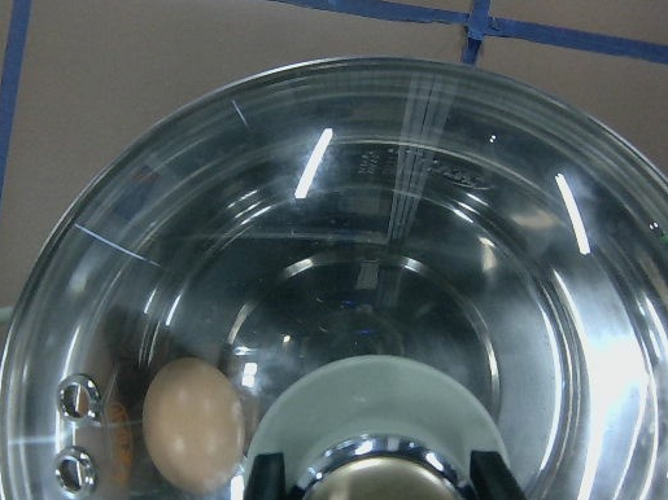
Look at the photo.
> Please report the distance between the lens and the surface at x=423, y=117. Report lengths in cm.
The surface at x=423, y=117 sits about 20.2 centimeters away.
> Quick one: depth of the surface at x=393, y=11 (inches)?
Roughly 12.9 inches.
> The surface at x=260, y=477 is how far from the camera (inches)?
The depth is 5.5 inches.
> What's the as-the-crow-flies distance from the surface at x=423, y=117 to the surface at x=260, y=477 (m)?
I'd say 0.125 meters.
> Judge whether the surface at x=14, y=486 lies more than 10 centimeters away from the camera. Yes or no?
Yes.
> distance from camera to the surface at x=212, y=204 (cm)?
I'd say 21.5 centimeters.
